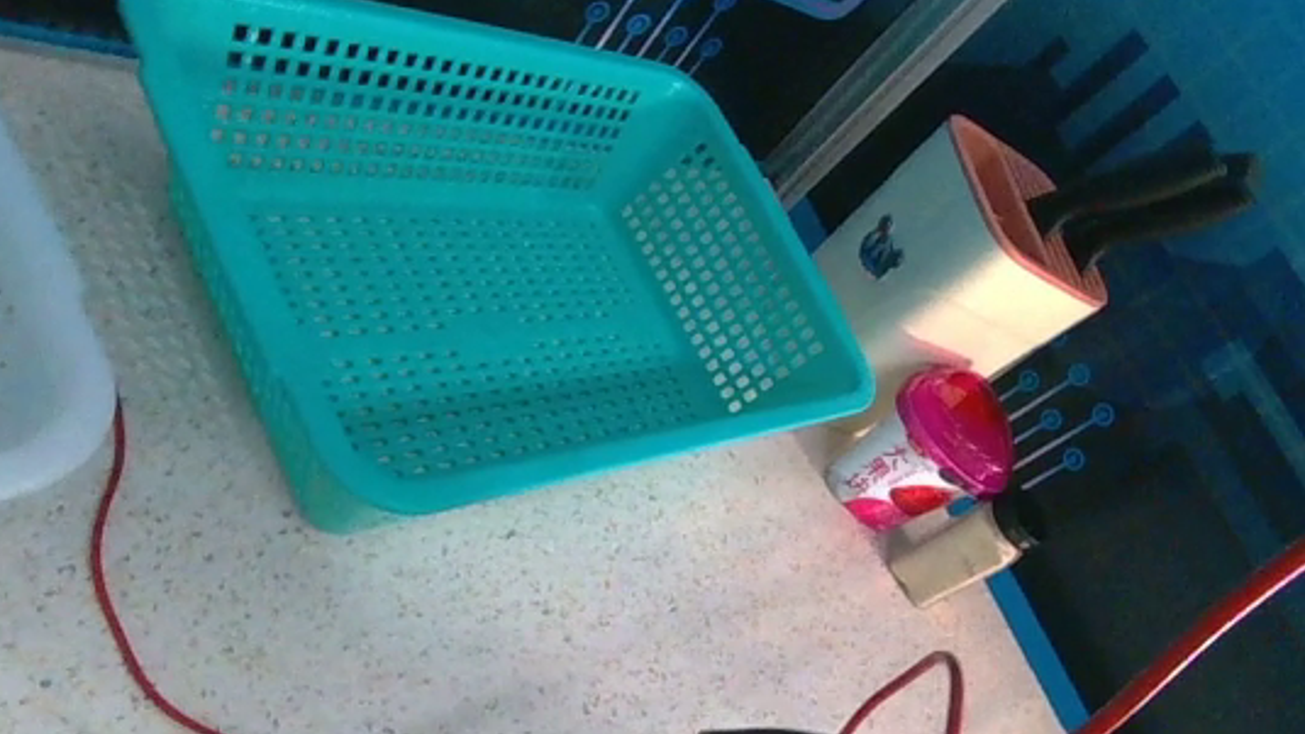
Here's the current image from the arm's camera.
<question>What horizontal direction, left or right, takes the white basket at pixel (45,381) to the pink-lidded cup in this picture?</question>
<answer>Right.</answer>
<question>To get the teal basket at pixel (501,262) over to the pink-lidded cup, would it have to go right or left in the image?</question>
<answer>Right.</answer>
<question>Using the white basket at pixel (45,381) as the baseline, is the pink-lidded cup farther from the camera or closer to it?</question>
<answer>Farther.</answer>
